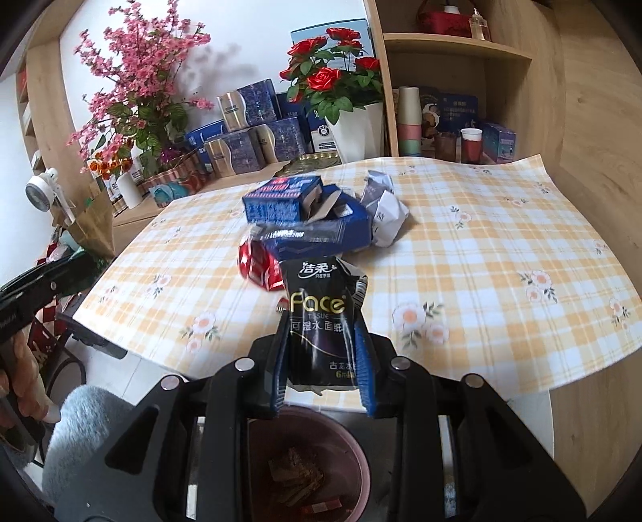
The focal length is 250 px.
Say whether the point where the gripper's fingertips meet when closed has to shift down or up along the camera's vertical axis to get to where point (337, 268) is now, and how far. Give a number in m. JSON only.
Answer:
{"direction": "up", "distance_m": 0.031}

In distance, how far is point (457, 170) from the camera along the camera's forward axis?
0.52m

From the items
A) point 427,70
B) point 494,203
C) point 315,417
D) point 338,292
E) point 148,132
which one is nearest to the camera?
point 338,292

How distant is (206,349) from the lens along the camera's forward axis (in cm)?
27.5

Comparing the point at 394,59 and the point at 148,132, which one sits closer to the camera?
the point at 394,59

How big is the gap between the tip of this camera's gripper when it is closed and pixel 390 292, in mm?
186

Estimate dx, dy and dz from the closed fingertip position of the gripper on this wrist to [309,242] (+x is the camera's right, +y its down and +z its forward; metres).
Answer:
(-0.014, -0.054, 0.152)

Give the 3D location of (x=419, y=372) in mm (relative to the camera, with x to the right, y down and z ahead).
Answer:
(33, 39, 73)

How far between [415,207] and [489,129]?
0.52m

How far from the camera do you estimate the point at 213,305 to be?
333 millimetres

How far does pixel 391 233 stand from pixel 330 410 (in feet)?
0.83

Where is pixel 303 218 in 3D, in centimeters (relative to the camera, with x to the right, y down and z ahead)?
(-2.1, -4.6, 29.4)

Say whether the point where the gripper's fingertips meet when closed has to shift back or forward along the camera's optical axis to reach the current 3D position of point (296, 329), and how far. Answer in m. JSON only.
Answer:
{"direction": "back", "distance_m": 0.024}

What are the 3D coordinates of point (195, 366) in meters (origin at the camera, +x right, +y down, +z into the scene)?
(-0.156, 0.134, 0.256)

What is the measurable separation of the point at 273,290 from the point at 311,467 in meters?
0.43

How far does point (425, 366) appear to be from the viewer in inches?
8.37

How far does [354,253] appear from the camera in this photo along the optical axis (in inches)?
14.23

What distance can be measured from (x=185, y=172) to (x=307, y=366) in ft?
3.09

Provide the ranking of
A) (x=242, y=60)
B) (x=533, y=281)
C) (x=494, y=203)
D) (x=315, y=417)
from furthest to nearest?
(x=242, y=60) > (x=494, y=203) > (x=315, y=417) > (x=533, y=281)

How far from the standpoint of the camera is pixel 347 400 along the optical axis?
20.5cm

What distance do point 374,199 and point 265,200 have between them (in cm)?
16.0

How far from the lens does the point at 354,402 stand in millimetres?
201

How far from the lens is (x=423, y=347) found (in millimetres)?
229

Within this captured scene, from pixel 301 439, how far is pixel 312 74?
0.84 metres

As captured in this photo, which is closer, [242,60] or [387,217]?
[387,217]

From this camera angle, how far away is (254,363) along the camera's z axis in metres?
0.08

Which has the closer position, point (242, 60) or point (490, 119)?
point (490, 119)
